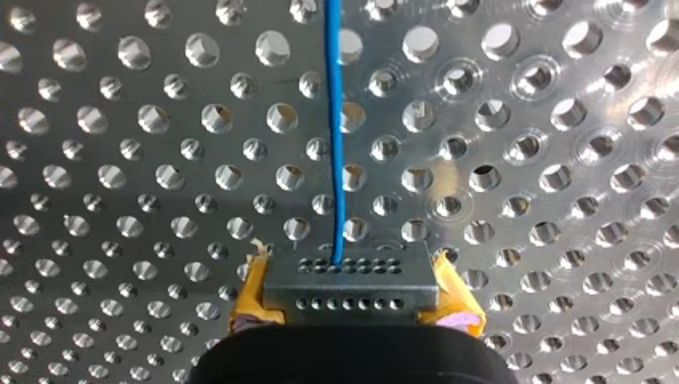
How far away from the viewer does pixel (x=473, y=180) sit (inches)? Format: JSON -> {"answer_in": 5.8}
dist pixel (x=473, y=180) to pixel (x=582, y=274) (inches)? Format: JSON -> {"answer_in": 2.0}
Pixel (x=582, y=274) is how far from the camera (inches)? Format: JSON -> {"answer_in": 6.3}
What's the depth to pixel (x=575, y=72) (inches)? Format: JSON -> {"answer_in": 5.0}
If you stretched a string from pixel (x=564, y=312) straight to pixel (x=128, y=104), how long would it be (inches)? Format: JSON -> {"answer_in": 6.3}
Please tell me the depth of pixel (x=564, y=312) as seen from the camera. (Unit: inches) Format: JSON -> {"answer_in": 6.7}
